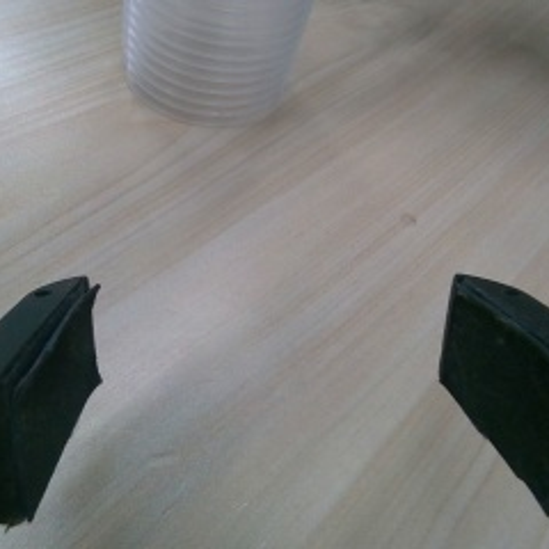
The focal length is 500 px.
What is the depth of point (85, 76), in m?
0.203
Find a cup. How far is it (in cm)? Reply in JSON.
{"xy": [211, 49], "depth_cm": 17.3}
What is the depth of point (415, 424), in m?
0.146
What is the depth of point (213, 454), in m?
0.132
